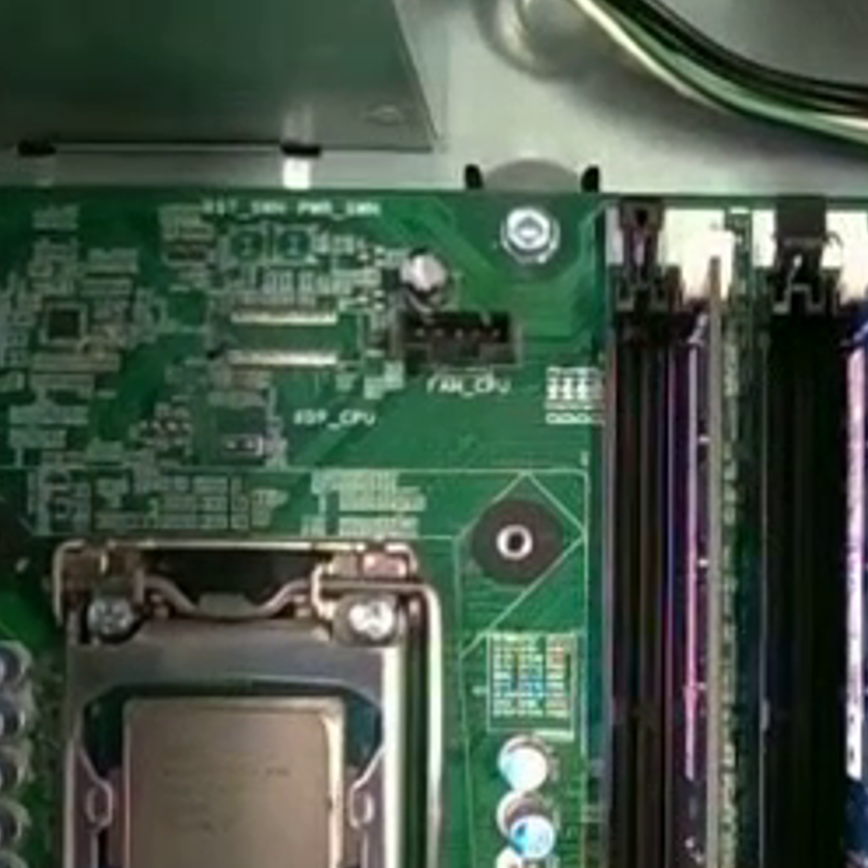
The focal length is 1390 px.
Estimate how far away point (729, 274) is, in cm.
19.2
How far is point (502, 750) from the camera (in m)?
0.193
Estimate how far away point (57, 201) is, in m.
0.195
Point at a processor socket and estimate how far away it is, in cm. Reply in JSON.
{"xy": [232, 813], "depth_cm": 18.7}
